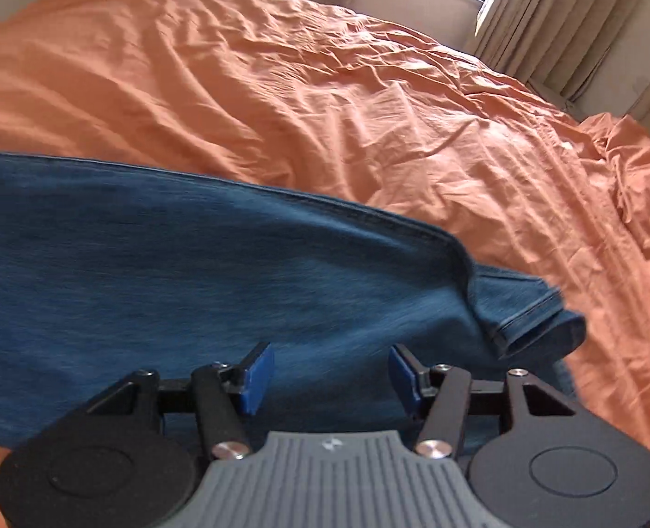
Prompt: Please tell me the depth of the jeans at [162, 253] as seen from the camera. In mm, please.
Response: approx. 231mm

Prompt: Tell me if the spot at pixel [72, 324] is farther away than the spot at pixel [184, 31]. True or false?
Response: false

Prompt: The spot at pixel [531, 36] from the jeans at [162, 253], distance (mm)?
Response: approx. 1646mm

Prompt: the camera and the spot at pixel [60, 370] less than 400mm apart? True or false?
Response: true

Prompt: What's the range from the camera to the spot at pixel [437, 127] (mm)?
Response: approx. 446mm

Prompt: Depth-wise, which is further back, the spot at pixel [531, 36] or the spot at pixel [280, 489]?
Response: the spot at pixel [531, 36]

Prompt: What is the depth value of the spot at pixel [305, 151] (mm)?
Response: approx. 317mm

